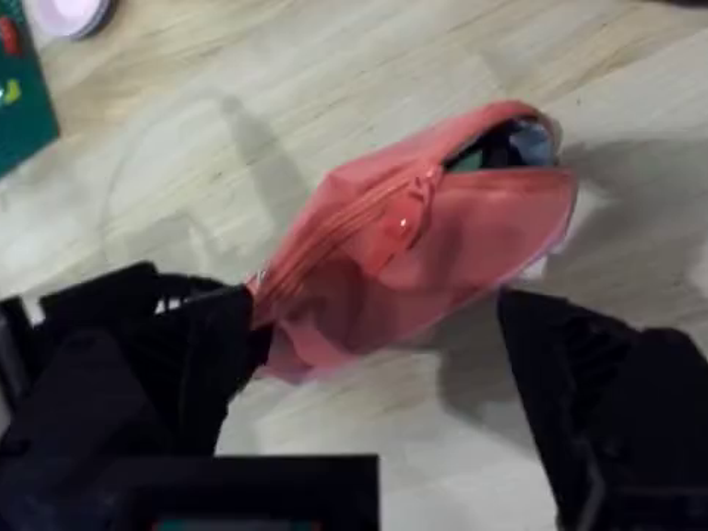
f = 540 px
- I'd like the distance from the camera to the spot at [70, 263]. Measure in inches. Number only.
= 17.9
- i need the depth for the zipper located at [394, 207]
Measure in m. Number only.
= 0.251
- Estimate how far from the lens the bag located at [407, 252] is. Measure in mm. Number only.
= 263
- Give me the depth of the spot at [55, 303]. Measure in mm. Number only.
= 246
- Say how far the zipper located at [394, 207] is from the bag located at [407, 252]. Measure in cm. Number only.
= 2.6
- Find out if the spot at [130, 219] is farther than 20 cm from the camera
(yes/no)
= yes
